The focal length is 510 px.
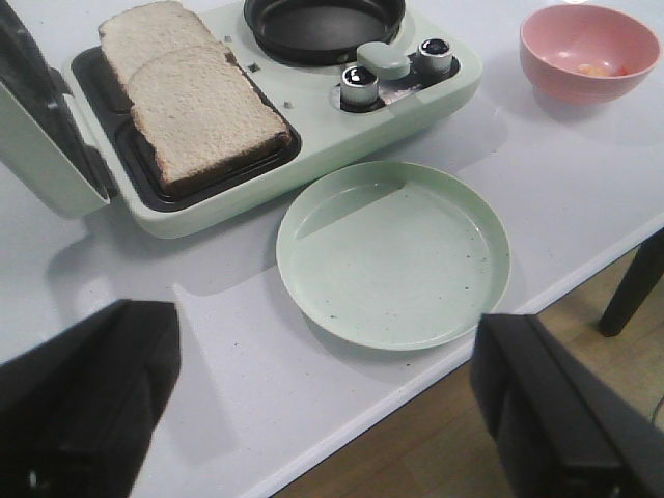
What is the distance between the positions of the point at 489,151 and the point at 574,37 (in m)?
0.185

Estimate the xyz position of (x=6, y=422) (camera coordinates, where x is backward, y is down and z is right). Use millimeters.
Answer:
(-67, 26, -43)

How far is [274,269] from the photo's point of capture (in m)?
0.418

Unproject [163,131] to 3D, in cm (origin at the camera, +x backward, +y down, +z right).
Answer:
(-41.1, -7.6, -13.6)

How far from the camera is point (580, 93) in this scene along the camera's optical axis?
1.614 ft

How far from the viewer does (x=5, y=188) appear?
0.480 meters

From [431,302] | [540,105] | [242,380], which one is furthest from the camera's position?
[540,105]

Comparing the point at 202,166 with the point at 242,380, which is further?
the point at 202,166

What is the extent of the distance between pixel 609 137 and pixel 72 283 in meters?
0.511

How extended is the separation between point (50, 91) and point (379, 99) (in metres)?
0.266

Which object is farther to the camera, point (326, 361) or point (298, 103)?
point (298, 103)

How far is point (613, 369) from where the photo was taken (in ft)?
3.794

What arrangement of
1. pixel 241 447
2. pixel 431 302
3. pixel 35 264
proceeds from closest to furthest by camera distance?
pixel 241 447, pixel 431 302, pixel 35 264

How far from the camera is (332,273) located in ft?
1.337

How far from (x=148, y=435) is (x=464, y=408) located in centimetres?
110.7

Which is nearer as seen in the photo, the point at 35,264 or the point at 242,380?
the point at 242,380

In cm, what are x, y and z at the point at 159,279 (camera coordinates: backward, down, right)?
(-41.4, 4.4, -14.1)

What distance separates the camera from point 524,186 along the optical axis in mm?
469

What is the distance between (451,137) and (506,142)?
53 millimetres

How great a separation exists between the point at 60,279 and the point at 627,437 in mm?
434

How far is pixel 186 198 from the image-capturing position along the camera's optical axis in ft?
1.285

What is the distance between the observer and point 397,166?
460 millimetres

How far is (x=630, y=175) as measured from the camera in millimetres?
475
